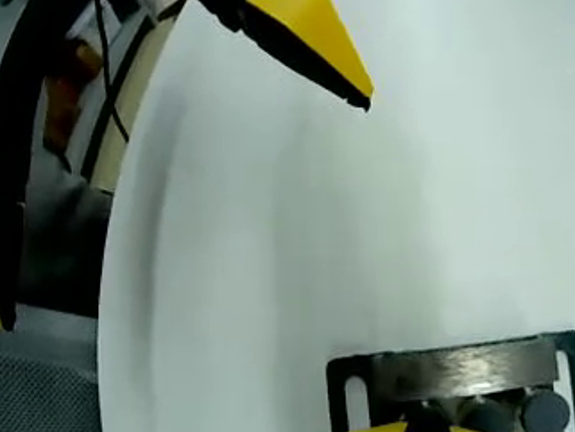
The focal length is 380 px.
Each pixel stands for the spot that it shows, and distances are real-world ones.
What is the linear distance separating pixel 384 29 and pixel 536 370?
0.856 ft

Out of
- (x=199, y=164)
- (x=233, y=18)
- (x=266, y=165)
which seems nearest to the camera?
(x=233, y=18)

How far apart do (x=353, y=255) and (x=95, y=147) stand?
4.703ft

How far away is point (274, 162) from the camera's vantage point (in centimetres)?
24.9

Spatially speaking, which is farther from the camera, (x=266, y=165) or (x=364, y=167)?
(x=266, y=165)

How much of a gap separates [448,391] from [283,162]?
0.171 metres

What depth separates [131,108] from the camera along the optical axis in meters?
1.522

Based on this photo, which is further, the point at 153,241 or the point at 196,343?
the point at 153,241

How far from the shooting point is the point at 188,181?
0.269 m

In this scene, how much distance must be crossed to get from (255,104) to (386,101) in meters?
0.097

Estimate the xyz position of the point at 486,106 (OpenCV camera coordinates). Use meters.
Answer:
(0.123, -0.074, 0.214)

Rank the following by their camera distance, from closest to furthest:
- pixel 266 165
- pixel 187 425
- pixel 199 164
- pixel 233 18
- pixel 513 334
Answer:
pixel 233 18 → pixel 513 334 → pixel 187 425 → pixel 266 165 → pixel 199 164

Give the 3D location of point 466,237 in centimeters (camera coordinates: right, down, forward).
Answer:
(9.6, 1.1, 18.8)

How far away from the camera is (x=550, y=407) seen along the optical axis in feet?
0.293

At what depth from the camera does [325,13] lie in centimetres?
10.6

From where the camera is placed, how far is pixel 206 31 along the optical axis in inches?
13.56

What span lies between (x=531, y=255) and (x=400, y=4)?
0.232m

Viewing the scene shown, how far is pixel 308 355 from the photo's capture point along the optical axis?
19.4cm

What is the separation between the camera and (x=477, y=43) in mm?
237

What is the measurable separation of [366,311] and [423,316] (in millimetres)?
30

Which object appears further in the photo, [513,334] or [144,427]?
[144,427]

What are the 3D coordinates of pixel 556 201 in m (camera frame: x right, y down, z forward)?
(0.150, -0.011, 0.176)

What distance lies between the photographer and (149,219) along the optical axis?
27.0 centimetres
